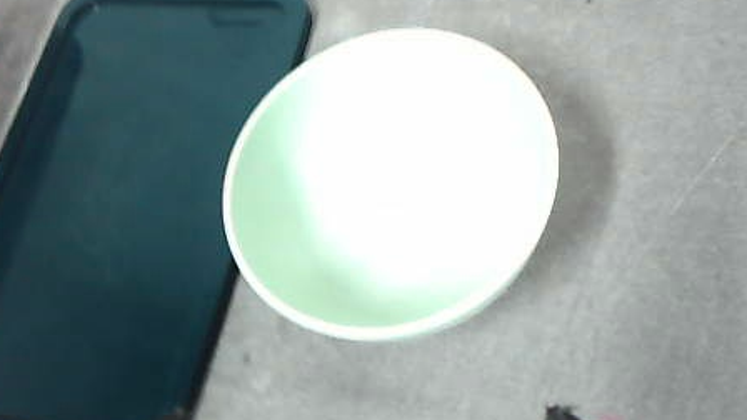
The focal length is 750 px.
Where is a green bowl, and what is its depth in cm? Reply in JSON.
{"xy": [394, 184], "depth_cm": 36.3}
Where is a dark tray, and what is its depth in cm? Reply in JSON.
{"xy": [90, 239], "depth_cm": 38.8}
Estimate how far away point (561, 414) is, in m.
0.125
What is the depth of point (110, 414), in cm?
34.6
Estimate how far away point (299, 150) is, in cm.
35.4
